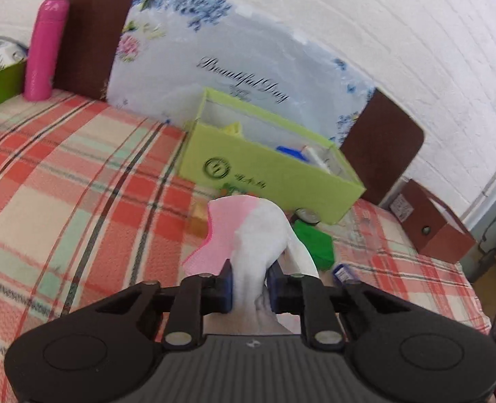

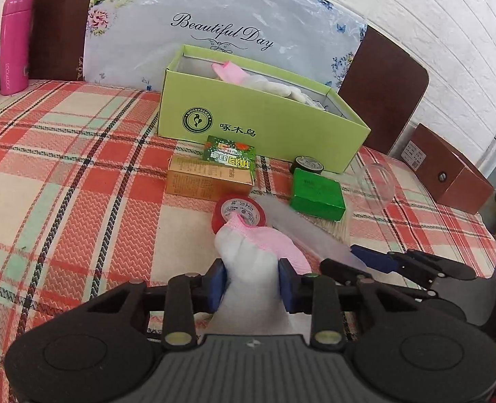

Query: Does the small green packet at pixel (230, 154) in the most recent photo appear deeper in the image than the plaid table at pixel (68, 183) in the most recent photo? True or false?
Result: True
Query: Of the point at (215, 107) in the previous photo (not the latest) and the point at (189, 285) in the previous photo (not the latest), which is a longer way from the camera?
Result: Given the point at (215, 107) in the previous photo (not the latest) and the point at (189, 285) in the previous photo (not the latest), the farther one from the lens is the point at (215, 107) in the previous photo (not the latest).
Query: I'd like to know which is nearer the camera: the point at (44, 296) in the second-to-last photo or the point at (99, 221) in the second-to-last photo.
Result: From the camera's viewpoint, the closer of the point at (44, 296) in the second-to-last photo and the point at (99, 221) in the second-to-last photo is the point at (44, 296) in the second-to-last photo.
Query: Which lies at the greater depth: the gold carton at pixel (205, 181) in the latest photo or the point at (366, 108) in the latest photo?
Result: When the gold carton at pixel (205, 181) in the latest photo and the point at (366, 108) in the latest photo are compared by camera distance, the farther is the point at (366, 108) in the latest photo.
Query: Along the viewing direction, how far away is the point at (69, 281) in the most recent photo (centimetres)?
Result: The distance between the camera and the point at (69, 281) in the most recent photo comes out to 14.5 cm.
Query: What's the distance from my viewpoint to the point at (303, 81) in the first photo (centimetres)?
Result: Looking through the camera, the point at (303, 81) in the first photo is about 42.2 cm away.
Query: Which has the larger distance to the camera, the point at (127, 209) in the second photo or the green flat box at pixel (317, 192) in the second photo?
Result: Of the point at (127, 209) in the second photo and the green flat box at pixel (317, 192) in the second photo, the one sitting further away is the green flat box at pixel (317, 192) in the second photo.
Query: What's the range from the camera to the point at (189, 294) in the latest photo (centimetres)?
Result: Measured from the camera, the point at (189, 294) in the latest photo is 8.5 cm away.
